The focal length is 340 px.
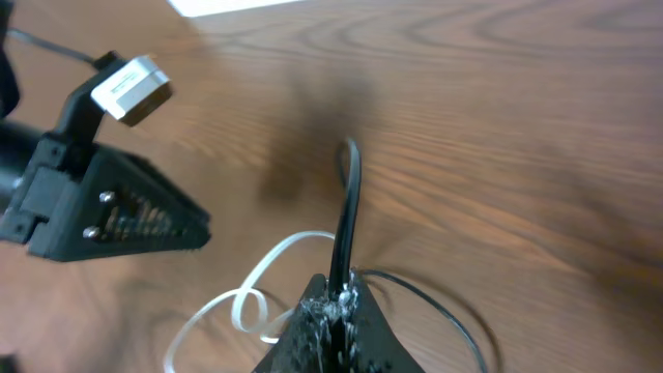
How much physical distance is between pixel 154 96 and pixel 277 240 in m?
0.191

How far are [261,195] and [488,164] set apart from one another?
25.3cm

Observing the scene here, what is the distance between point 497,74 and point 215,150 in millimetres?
384

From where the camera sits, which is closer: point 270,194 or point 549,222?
point 549,222

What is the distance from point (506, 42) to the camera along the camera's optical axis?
0.354m

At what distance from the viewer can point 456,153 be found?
0.316m

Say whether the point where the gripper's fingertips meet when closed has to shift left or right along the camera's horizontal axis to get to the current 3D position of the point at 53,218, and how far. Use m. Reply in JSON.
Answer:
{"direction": "left", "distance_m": 0.146}

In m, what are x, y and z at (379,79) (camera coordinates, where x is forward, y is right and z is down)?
(0.416, 0.064, -0.131)

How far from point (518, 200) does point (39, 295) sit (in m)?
0.693

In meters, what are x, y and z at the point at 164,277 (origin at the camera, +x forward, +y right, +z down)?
(0.420, -0.206, 0.116)

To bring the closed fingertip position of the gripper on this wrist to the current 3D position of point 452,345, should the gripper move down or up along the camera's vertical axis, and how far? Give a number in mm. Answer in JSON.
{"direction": "down", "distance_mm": 81}

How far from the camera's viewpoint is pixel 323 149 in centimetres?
40.0

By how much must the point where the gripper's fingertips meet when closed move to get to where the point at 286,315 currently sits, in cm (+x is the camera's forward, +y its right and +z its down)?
(21.9, -3.9, 8.7)

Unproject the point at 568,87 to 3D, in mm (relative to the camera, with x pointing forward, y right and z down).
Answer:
(297, 214, -87)

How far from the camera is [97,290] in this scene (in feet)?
1.545

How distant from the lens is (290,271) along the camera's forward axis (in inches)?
13.24

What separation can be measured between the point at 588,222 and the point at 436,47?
10.06 inches

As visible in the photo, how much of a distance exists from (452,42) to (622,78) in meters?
0.168

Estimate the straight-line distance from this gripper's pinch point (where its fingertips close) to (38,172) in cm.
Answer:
18.4

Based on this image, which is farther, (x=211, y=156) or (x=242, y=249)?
(x=211, y=156)

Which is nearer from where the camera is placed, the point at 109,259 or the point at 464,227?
the point at 464,227

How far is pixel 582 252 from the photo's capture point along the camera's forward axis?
23.2 centimetres

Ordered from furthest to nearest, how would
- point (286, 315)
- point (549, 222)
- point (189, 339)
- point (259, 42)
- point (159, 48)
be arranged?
point (159, 48) → point (259, 42) → point (189, 339) → point (286, 315) → point (549, 222)

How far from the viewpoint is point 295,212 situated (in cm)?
37.2

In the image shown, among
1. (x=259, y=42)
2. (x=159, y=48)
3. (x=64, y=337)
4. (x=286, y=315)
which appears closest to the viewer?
(x=286, y=315)

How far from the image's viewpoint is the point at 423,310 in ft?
0.857

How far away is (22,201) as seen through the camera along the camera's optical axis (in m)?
0.178
